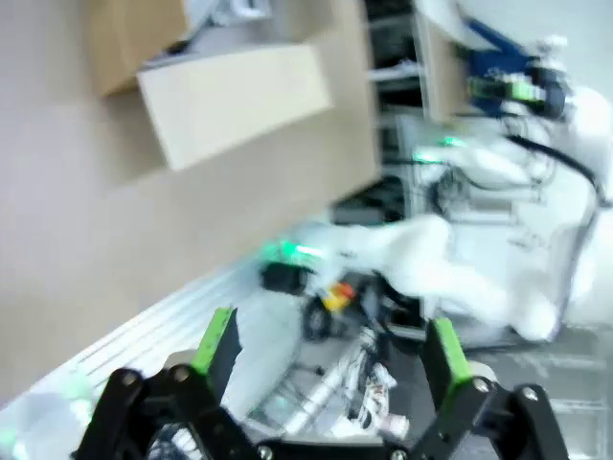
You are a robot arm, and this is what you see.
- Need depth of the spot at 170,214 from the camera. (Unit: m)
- 0.490 meters
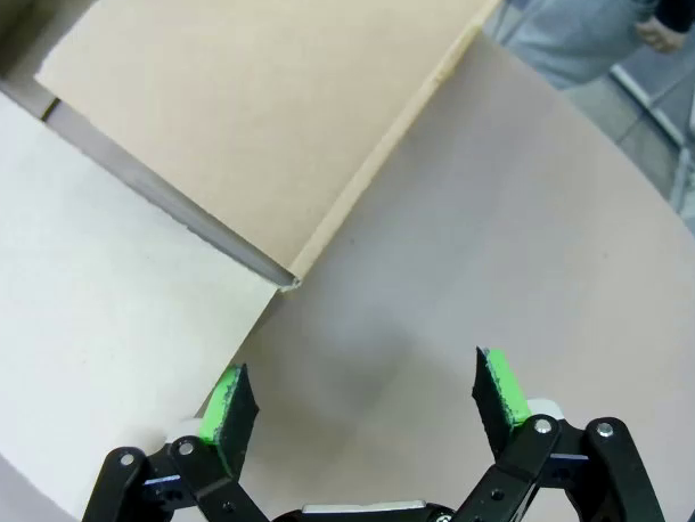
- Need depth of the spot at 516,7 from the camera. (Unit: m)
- 1.225 meters
